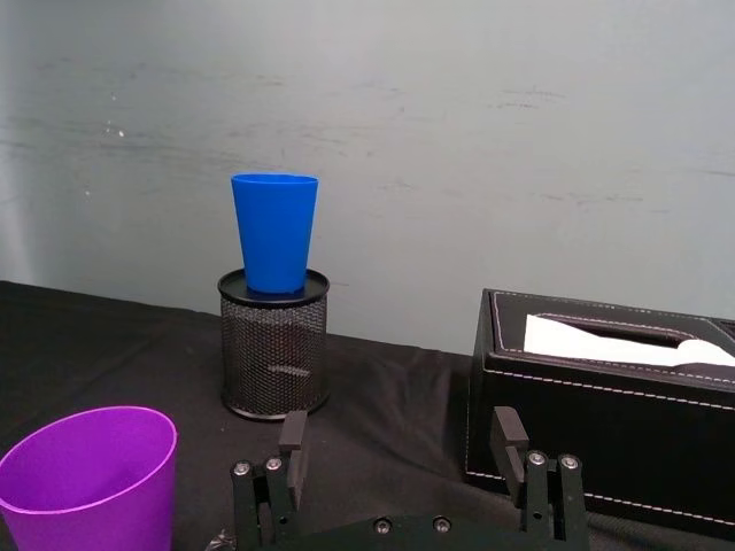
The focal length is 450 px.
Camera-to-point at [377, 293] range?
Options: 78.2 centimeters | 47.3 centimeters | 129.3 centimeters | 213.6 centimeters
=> 78.2 centimeters
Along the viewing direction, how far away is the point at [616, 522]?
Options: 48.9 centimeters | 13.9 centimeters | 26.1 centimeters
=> 26.1 centimeters
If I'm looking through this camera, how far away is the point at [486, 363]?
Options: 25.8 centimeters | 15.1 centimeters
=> 25.8 centimeters
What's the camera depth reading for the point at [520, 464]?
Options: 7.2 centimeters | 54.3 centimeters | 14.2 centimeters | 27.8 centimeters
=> 14.2 centimeters
